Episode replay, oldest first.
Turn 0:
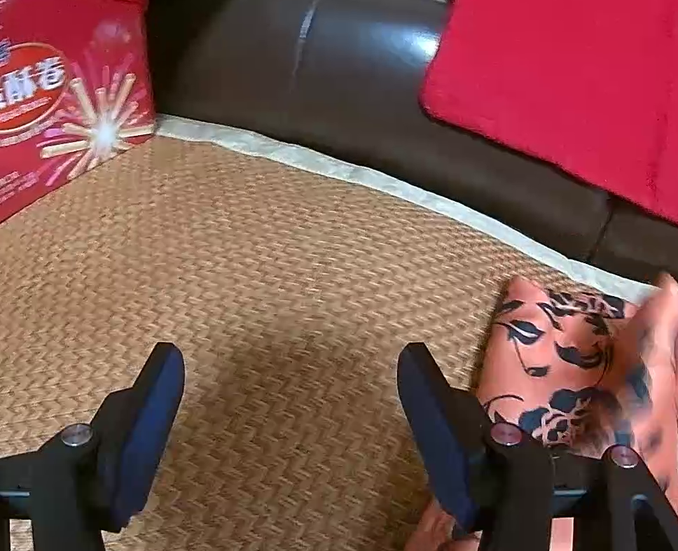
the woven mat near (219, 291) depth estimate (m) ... 0.27
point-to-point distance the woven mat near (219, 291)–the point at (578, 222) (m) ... 0.36
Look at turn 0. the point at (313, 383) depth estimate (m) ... 0.23
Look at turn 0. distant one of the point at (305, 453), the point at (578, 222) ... point at (578, 222)
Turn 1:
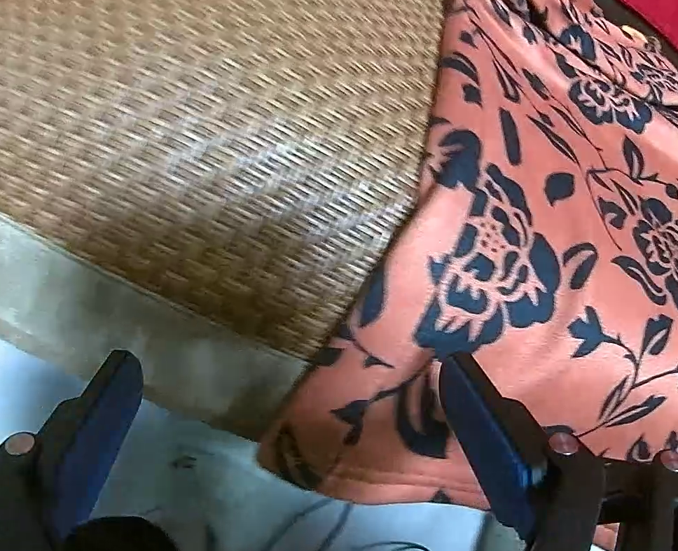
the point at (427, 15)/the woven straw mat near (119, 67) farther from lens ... point at (427, 15)
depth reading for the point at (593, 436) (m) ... 0.15
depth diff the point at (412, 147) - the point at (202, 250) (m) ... 0.04
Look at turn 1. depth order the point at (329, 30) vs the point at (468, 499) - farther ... point at (329, 30)
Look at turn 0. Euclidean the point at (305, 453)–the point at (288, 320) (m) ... 0.09
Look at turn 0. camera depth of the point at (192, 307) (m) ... 0.26
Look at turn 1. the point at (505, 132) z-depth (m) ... 0.17
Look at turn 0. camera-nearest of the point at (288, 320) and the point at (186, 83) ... point at (288, 320)
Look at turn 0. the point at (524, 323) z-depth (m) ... 0.25
